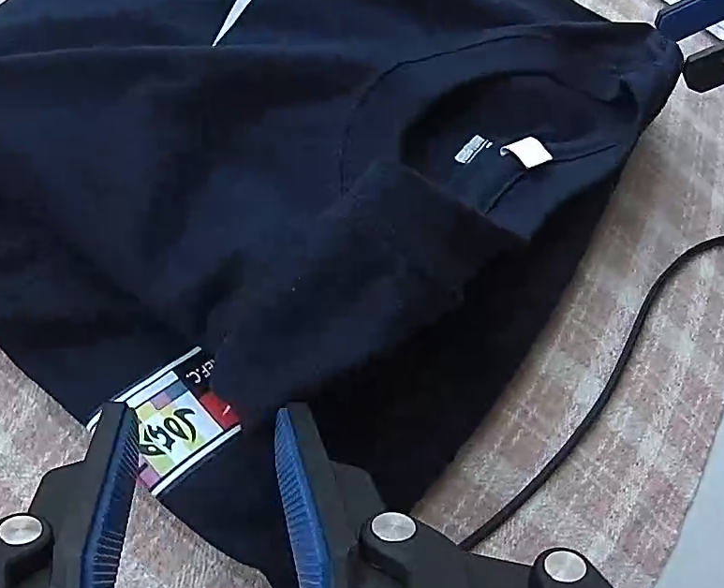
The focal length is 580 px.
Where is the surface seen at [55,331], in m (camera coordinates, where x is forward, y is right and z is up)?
(0.195, -0.114, -0.016)

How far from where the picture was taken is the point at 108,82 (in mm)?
222

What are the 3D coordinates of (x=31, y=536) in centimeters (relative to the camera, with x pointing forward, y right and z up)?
(6.8, -4.5, -3.6)

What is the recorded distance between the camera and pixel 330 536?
0.270ft

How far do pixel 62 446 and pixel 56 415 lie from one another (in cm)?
1.2

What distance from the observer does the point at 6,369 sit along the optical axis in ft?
0.634

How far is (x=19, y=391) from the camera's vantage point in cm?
19.1

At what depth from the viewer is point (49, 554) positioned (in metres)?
0.068

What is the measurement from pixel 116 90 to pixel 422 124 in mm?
136

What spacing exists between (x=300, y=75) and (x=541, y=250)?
0.440ft

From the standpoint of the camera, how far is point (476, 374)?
9.03 inches

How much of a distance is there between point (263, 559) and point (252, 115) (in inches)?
6.99

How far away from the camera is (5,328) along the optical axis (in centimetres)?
19.1

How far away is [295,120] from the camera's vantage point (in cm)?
24.2

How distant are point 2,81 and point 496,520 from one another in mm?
290

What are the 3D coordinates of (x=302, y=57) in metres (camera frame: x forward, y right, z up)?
(0.245, -0.024, 0.107)

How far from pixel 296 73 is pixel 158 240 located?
0.329 ft

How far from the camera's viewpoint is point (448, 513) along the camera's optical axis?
0.217 metres
